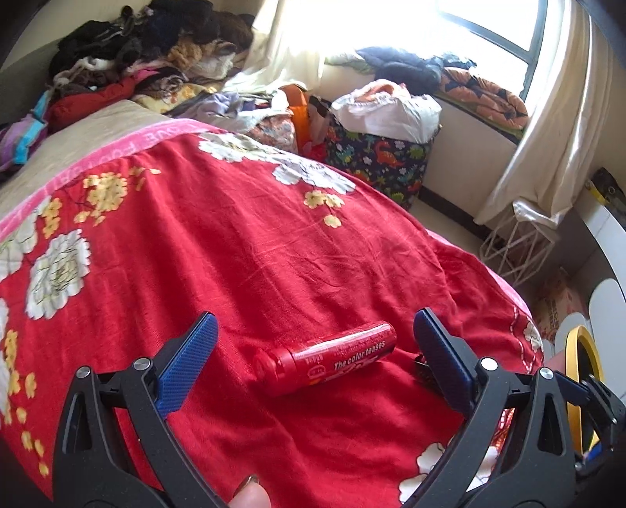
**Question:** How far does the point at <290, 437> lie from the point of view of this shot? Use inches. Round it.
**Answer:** Its depth is about 4 in.

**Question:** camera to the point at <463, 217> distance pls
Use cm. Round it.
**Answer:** It's about 127 cm away.

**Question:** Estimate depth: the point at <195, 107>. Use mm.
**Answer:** Its depth is about 982 mm.

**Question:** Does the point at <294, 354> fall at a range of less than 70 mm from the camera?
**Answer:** No.

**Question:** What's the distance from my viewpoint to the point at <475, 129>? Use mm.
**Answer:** Close to 963 mm.

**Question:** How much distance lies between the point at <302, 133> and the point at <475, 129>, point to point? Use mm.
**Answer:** roughly 1010 mm

